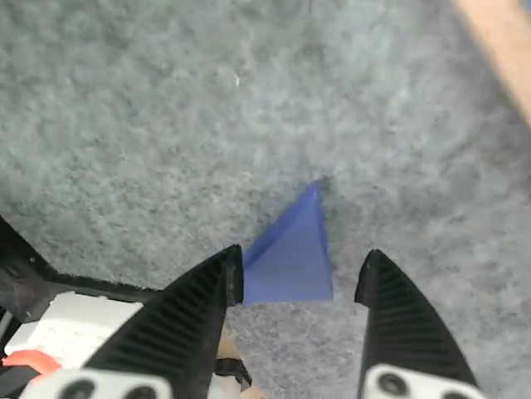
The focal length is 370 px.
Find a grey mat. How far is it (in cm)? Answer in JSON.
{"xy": [167, 100], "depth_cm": 10.5}
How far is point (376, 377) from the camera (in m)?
0.074
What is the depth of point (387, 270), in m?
0.110
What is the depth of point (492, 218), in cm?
11.6
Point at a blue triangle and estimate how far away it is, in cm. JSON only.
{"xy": [291, 263], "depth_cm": 12.2}
